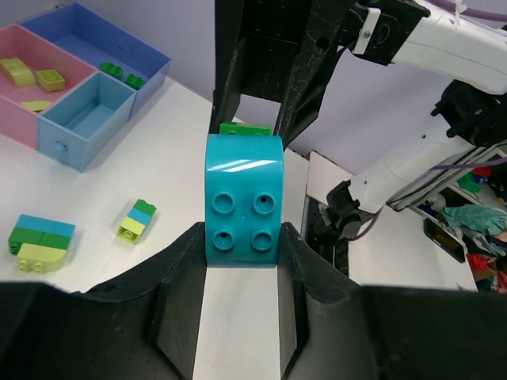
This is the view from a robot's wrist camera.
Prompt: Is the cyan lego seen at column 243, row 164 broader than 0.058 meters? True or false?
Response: False

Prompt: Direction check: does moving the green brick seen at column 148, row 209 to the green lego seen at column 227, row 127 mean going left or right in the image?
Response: Right

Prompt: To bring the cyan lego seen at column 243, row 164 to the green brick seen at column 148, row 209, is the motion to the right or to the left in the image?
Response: Left

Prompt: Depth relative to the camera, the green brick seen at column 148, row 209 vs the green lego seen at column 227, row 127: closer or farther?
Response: Farther

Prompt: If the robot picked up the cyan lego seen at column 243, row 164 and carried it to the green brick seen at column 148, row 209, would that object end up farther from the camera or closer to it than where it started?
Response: Farther

